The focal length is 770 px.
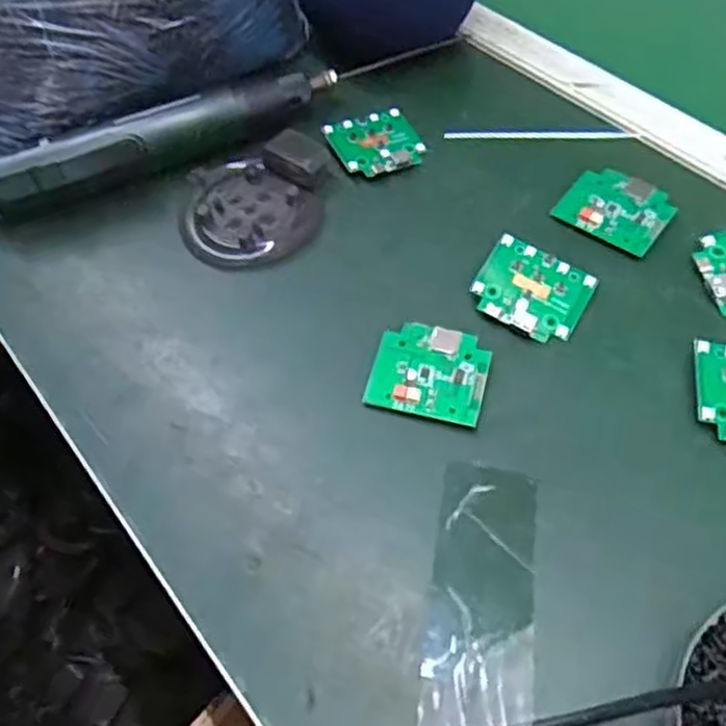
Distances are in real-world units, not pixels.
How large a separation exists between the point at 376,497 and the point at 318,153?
0.787 feet

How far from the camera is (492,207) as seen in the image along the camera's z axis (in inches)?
19.34

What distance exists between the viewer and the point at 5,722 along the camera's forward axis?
0.829m

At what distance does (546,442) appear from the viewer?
0.393m

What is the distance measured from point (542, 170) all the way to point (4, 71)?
36.8 centimetres

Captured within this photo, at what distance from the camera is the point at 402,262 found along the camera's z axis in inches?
18.36

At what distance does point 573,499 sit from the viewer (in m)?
0.378

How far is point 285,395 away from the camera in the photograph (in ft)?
1.354

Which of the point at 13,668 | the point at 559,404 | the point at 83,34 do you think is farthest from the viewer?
the point at 13,668

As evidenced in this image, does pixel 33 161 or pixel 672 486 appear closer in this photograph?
pixel 672 486

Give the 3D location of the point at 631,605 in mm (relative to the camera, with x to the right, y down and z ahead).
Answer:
(117, 105, 352)

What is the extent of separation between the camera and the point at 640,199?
0.468 metres

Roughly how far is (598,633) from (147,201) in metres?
0.359

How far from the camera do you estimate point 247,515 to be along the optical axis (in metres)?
0.382

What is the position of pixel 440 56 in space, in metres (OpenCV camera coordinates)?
(0.058, -0.229, 0.557)

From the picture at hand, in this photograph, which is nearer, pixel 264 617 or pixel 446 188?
pixel 264 617

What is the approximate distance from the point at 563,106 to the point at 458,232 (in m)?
0.139

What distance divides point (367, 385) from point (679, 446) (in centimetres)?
15.8

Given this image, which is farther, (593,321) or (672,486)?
(593,321)

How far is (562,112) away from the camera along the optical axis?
1.739ft

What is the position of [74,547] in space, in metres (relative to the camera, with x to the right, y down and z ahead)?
(-0.326, 0.205, 0.885)

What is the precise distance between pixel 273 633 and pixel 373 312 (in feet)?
0.585

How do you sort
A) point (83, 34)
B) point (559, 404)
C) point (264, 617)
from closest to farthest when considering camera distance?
point (264, 617)
point (559, 404)
point (83, 34)
